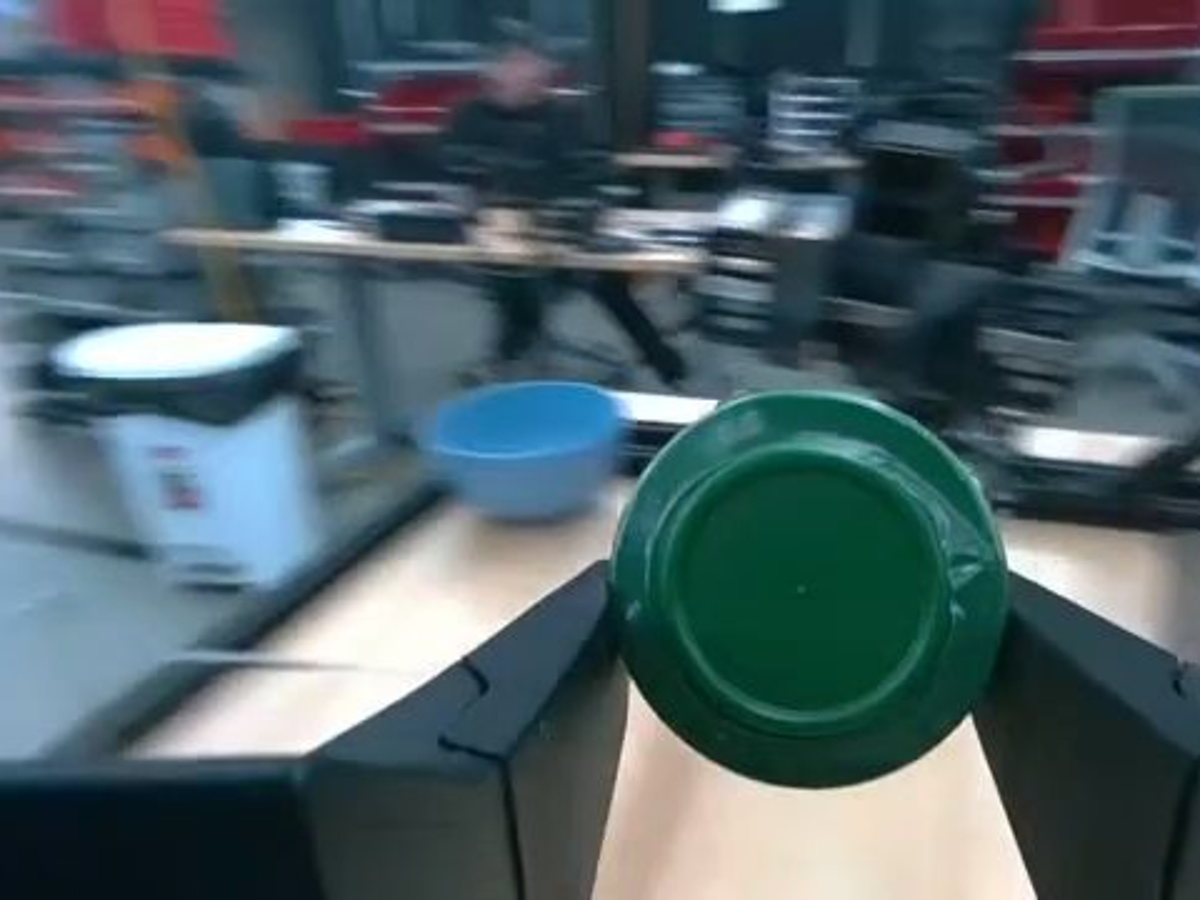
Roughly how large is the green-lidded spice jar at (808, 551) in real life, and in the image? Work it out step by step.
True size ≈ 4.3 cm
Edge pixels: (808, 393), (808, 786)
Size in the image = 786 - 393 = 393 px
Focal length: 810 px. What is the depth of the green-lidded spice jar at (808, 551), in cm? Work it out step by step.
Distance = focal length * true size / size in the image = 810 * 4.3 / 393 = 8.9 cm
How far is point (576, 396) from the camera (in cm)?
64.5
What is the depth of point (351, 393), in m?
2.804
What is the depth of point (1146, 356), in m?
3.149
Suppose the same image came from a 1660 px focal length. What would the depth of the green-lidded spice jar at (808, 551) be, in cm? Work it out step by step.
Distance = focal length * true size / size in the image = 1660 * 4.3 / 393 = 18.2 cm
